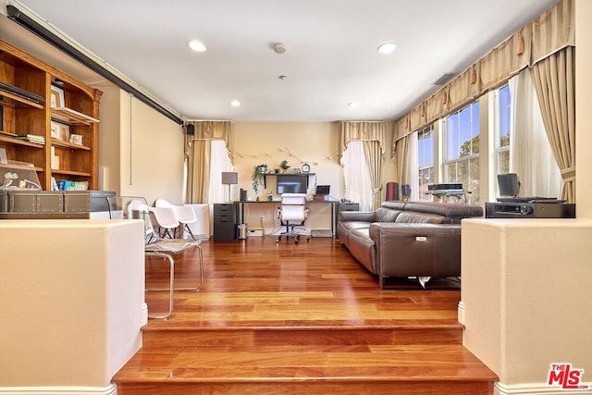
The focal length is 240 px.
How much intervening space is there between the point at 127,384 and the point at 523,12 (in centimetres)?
394

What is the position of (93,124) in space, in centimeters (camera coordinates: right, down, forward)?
(-262, -95, 316)

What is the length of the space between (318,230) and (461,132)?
123 inches

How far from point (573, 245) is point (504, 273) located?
38 cm

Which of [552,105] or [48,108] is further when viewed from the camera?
[48,108]

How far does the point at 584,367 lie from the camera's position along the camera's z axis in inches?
49.2

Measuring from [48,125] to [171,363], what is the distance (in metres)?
2.76

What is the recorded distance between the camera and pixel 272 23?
2.27 meters

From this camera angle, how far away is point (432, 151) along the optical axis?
166 inches

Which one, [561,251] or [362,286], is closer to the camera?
[561,251]

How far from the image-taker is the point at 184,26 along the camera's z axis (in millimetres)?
2297

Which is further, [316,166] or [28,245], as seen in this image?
[316,166]

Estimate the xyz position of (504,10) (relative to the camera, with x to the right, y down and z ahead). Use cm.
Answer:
(180, -161, 210)

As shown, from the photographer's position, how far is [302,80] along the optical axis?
3361 millimetres

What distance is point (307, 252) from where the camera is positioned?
147 inches

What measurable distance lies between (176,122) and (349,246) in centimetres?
411

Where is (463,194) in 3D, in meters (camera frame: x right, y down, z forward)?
(2.23, -0.04, 3.24)

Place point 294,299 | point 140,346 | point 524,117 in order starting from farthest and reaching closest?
1. point 524,117
2. point 294,299
3. point 140,346

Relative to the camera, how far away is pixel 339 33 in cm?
242

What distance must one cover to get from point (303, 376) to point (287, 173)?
4173mm

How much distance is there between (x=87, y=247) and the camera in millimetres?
1224

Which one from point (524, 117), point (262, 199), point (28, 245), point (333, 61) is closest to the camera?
point (28, 245)

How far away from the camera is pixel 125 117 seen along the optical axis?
3418 mm
